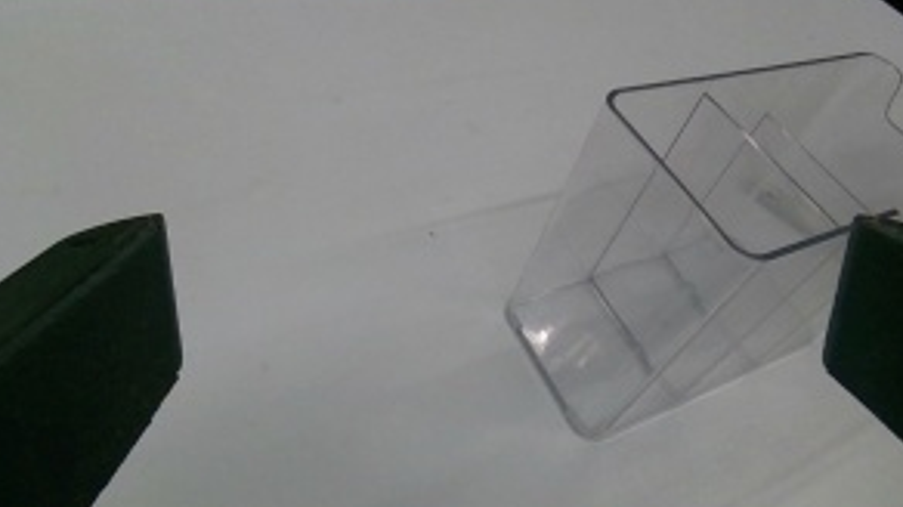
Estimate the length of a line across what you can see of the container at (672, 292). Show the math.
True size ≈ 15.0 cm
Edges: (516, 334), (885, 113)
Size in pixels = √((885 - 516)² + (334 - 113)²) = 430 px
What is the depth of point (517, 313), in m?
0.249
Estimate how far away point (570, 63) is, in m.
0.371
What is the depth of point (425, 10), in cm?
37.4
